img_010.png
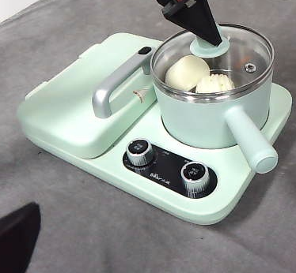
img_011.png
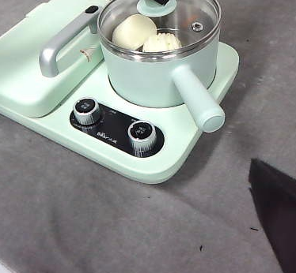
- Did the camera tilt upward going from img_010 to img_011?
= no
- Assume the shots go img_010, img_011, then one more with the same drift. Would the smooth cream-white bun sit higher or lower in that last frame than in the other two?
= higher
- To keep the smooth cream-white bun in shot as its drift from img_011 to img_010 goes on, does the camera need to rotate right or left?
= right
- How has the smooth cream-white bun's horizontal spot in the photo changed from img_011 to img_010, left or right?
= right
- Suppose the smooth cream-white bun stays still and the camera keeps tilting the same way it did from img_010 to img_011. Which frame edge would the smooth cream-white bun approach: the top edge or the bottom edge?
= the top edge
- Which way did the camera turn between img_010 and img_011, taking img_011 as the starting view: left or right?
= left
